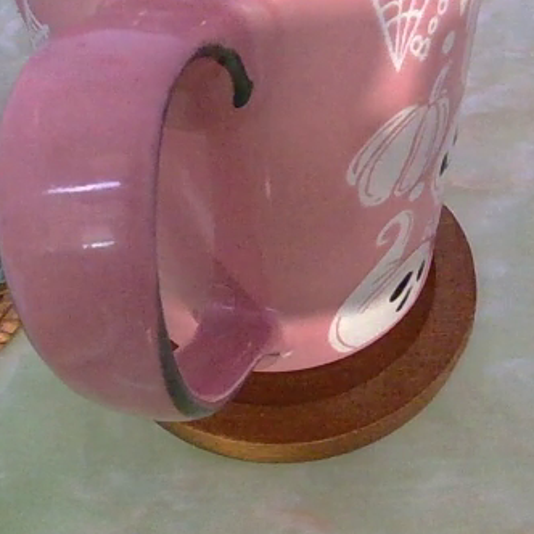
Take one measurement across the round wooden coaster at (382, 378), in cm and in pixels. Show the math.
Physical size ≈ 8.0 cm
Opposite edges: (237, 459), (475, 278)
Apparent size = √((475 - 237)² + (459 - 278)²) = 299 px
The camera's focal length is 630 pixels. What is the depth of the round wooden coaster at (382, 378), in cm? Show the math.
Distance from the camera = focal length × physical size / apparent size = 630 × 8.0 / 299 = 16.9 cm
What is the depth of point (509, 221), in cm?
19.6
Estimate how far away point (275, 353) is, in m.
0.14
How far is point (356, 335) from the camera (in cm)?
14.9
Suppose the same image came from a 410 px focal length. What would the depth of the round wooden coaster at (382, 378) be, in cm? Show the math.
Distance from the camera = focal length × physical size / apparent size = 410 × 8.0 / 299 = 11.0 cm
